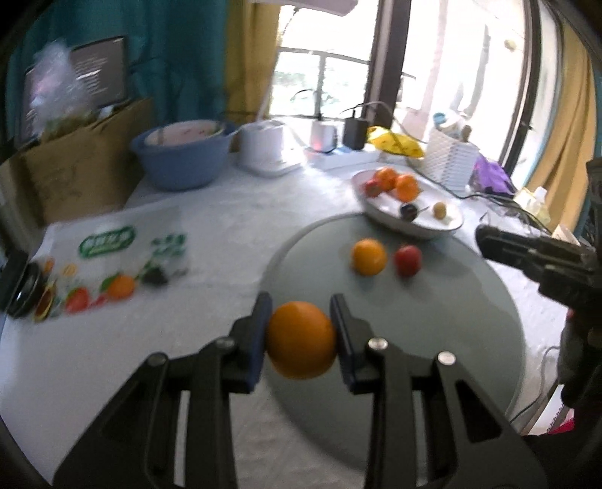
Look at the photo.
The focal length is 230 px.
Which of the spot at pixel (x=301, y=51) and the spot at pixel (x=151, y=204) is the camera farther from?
The spot at pixel (x=301, y=51).
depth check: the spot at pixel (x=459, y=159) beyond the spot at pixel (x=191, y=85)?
Yes.
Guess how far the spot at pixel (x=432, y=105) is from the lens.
169.8 cm.
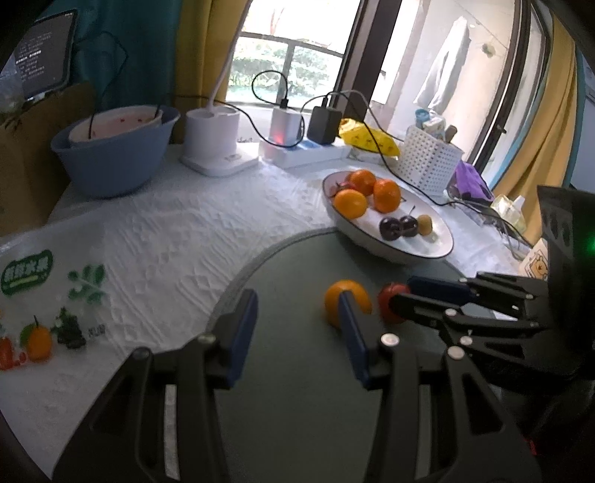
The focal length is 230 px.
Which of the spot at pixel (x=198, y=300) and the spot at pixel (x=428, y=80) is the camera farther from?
The spot at pixel (x=428, y=80).
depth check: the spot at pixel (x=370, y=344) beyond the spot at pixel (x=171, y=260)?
No.
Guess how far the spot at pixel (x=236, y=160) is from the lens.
29.7 cm.
